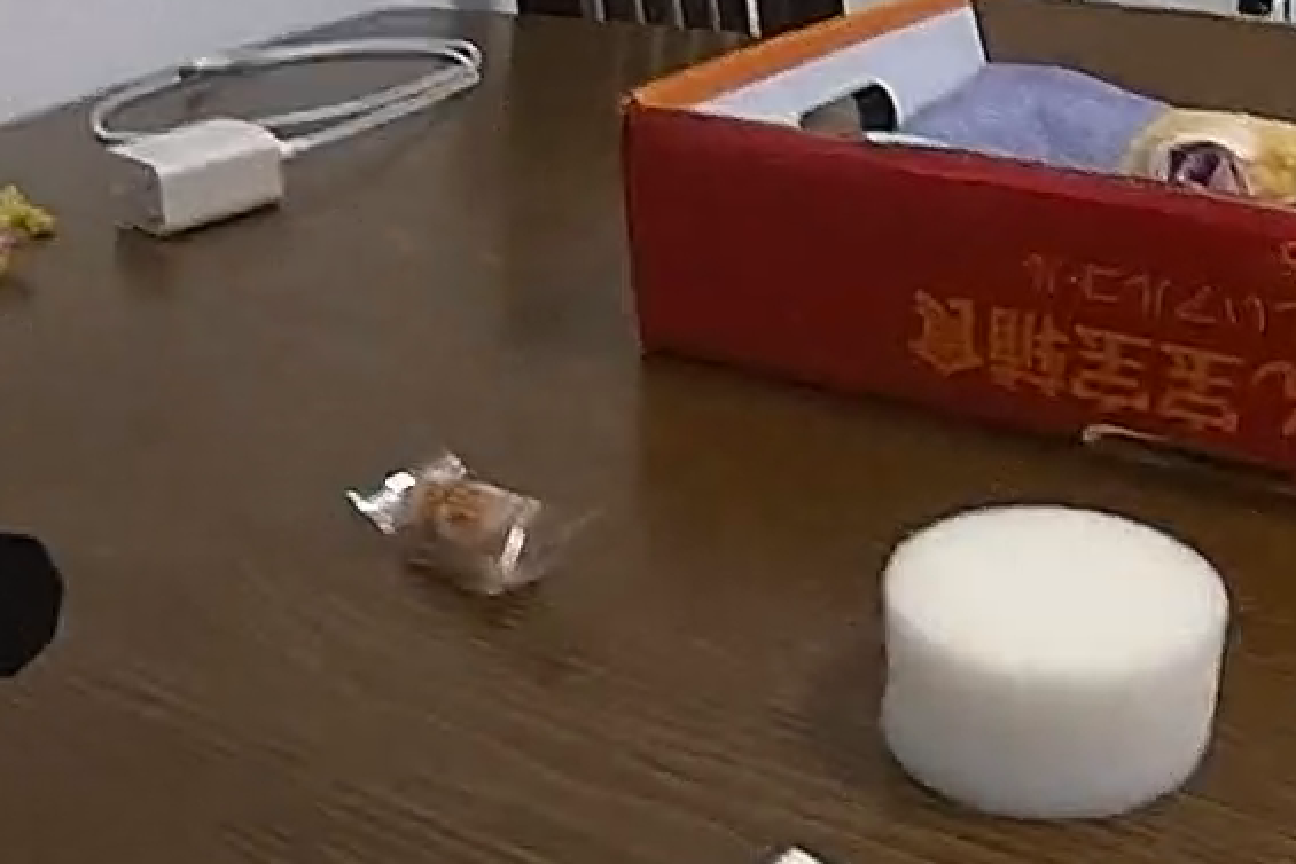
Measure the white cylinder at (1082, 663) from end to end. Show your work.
Physical span ≈ 5.6 cm
Opposite edges: (886, 663), (1221, 663)
Apparent span = 1221 − 886 = 335 px
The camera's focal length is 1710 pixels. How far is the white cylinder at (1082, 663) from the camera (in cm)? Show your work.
Depth = focal length × physical span ÷ apparent span = 1710 × 5.6 ÷ 335 = 28.6 cm
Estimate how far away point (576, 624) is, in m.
0.345
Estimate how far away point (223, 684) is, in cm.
32.7
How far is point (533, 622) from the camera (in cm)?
34.6
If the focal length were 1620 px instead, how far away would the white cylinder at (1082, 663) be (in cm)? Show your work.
Depth = focal length × physical span ÷ apparent span = 1620 × 5.6 ÷ 335 = 27.1 cm
